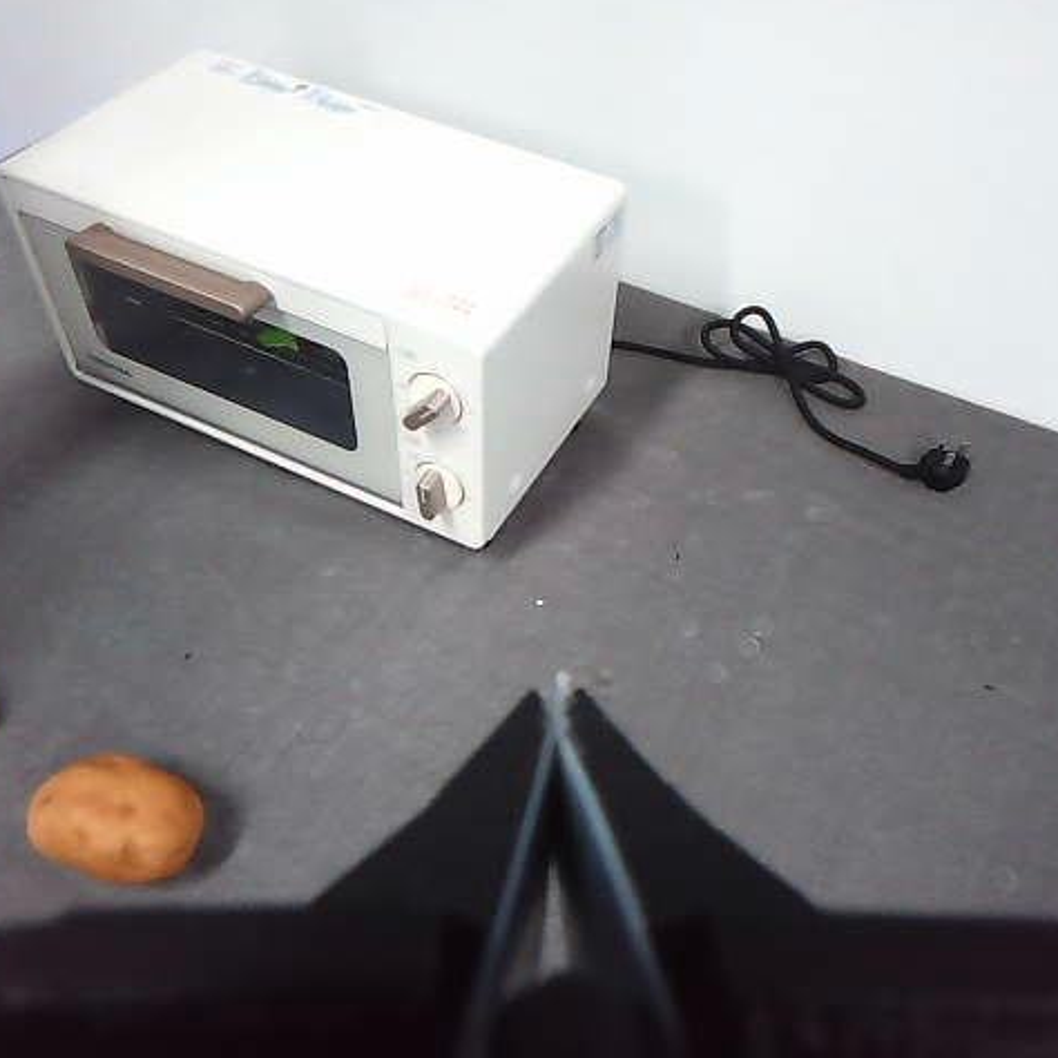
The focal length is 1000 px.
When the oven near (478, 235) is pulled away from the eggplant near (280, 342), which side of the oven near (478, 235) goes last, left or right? left
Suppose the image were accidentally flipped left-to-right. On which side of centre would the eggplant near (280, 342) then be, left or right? right
